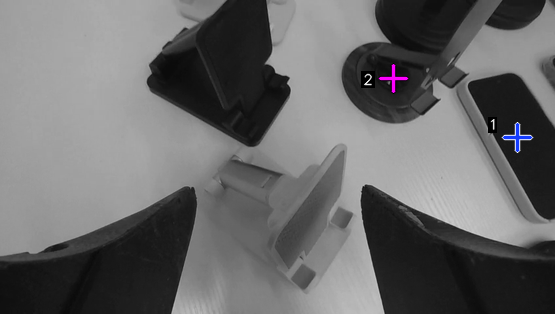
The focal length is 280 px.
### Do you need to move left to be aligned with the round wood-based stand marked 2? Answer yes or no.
No.

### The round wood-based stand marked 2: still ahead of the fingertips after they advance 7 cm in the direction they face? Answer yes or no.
Yes.

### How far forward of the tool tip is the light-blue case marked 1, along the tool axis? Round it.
10 cm.

